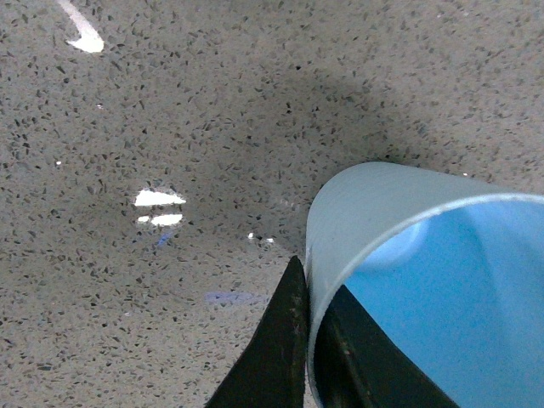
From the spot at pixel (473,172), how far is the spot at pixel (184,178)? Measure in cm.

I'd say 13.5 centimeters.

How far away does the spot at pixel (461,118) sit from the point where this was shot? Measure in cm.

About 15.5 centimeters.

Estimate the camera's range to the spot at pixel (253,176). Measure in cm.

The spot at pixel (253,176) sits about 14.6 centimeters away.

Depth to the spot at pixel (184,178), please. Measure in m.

Around 0.142 meters.

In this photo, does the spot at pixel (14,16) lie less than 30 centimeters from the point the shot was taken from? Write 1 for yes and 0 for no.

1

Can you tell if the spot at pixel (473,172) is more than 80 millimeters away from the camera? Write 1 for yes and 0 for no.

1

